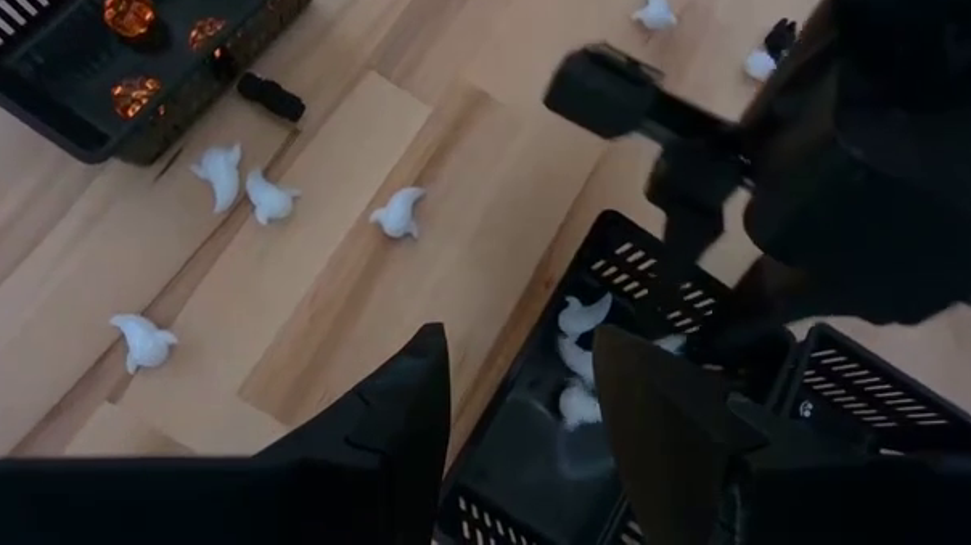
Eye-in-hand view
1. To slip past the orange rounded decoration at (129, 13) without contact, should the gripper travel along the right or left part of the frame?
right
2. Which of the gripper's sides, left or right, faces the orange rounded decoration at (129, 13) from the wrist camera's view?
left
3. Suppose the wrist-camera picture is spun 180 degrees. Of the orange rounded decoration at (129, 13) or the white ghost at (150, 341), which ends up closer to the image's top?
the white ghost
